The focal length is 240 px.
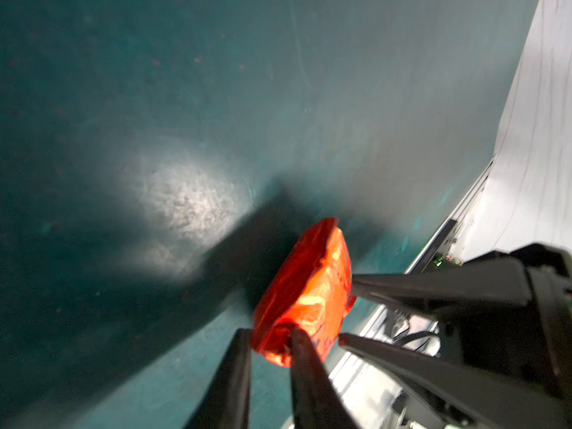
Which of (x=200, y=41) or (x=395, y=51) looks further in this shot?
(x=395, y=51)

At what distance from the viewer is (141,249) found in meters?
0.070

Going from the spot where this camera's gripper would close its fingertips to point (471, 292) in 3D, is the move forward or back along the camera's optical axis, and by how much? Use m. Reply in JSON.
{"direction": "forward", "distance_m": 0.032}

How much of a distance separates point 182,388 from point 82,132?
0.326 feet

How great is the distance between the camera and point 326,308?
9.8cm

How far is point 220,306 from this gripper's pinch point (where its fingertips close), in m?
0.026

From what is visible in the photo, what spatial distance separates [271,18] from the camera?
2.94 inches

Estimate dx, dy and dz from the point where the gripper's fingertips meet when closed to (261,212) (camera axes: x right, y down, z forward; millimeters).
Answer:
(-5, -49, 3)

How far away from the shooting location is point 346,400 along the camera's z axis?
287 mm

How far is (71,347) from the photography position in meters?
0.065

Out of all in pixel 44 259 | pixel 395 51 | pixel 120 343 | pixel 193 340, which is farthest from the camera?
pixel 395 51

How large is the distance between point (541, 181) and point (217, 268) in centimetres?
60.6

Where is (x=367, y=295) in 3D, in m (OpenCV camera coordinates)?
(0.050, 0.047, 0.155)

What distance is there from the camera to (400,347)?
4.98 inches

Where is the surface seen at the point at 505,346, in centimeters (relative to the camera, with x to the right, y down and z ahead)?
(11.2, 6.3, 13.1)

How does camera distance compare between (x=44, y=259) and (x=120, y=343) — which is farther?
(x=120, y=343)

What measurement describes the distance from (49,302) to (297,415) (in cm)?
7.2

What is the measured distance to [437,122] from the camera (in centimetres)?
20.8

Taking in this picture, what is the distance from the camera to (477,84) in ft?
0.833

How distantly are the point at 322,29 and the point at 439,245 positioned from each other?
33.6cm

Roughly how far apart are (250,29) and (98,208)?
0.064m

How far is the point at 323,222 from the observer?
0.106 m

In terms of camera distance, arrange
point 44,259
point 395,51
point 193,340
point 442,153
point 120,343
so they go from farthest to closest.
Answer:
point 442,153 → point 395,51 → point 193,340 → point 120,343 → point 44,259

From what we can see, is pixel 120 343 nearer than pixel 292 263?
Yes

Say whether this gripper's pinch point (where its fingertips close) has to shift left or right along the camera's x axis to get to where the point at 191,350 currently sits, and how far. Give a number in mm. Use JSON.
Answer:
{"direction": "left", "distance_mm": 33}

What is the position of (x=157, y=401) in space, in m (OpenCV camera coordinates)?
(-0.051, 0.069, 0.094)

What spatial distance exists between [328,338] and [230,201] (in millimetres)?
68
